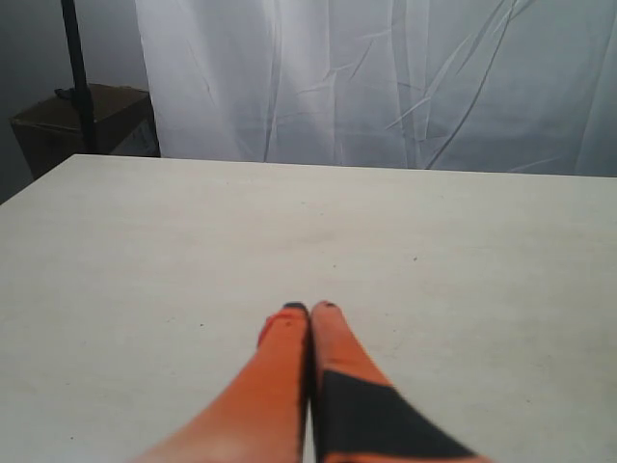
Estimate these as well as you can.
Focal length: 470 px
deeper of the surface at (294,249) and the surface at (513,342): The surface at (294,249)
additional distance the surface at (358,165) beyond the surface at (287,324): 28.1 inches
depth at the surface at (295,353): 3.5 inches
